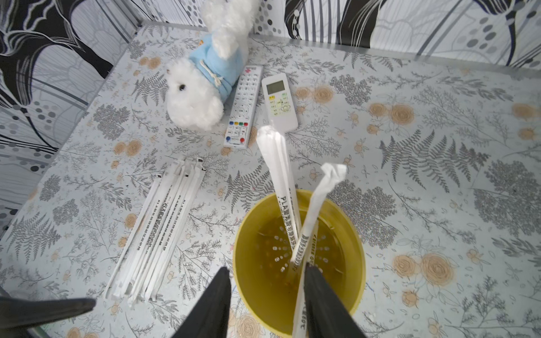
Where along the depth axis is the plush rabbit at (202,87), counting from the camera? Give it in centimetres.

34.2 centimeters

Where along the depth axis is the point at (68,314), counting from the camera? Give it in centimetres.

10.7 centimeters

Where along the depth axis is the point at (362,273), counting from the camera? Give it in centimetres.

15.3 centimeters

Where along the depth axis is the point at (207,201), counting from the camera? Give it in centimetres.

36.8 centimeters

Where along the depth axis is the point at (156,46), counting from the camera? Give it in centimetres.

53.8 centimeters

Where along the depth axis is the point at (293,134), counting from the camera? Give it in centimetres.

37.3 centimeters

